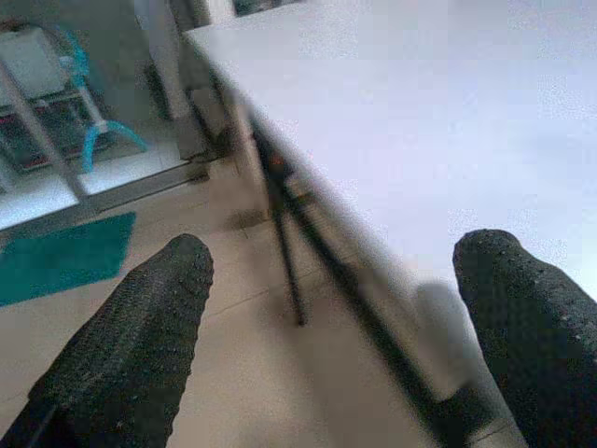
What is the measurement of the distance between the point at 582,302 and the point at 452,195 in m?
0.114

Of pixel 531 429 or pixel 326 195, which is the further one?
pixel 326 195

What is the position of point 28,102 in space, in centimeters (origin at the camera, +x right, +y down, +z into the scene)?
(-84.6, -38.4, 117.5)

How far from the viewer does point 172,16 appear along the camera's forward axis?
107.0 centimetres

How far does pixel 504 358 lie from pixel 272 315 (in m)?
0.936

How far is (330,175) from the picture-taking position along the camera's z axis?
204 mm

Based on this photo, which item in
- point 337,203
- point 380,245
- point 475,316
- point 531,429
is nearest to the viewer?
point 531,429

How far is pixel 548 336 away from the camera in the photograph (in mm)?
64

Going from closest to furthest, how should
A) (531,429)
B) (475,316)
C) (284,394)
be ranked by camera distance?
(531,429) < (475,316) < (284,394)

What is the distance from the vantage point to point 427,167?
0.633 feet

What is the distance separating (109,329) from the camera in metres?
0.064

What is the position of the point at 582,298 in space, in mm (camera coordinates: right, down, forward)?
(48, 12, 64)

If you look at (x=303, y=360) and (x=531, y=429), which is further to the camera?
(x=303, y=360)

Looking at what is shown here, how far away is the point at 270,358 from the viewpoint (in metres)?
0.895

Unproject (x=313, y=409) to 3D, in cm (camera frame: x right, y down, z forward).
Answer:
(2.8, 39.2, 81.1)

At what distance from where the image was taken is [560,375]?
61 mm

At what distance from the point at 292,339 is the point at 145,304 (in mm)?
897

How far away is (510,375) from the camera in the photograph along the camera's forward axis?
74 millimetres

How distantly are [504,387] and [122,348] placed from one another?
0.237 feet

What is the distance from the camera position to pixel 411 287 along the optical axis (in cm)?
12.9

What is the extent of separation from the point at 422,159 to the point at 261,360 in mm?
796

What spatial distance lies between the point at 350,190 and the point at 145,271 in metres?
0.127

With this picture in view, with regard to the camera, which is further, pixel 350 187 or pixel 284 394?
pixel 284 394
